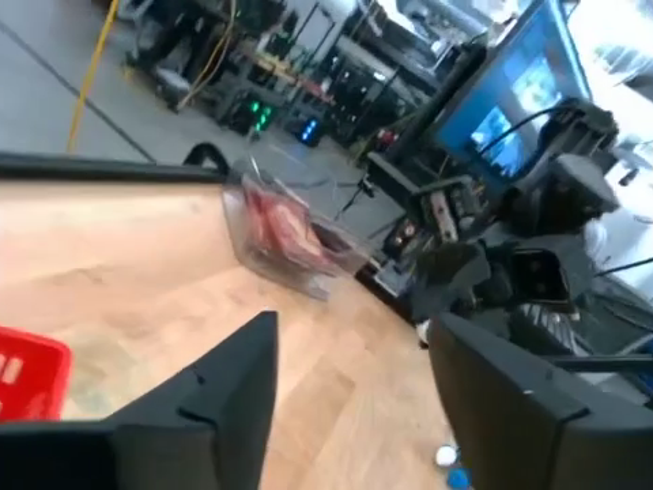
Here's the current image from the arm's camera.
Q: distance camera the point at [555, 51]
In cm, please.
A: 119.9 centimetres
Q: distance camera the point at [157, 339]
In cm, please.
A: 33.5 centimetres
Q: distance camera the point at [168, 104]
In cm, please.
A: 431.2 centimetres
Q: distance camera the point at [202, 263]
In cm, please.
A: 47.0 centimetres
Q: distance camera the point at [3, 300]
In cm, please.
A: 27.6 centimetres
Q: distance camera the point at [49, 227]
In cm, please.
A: 36.1 centimetres
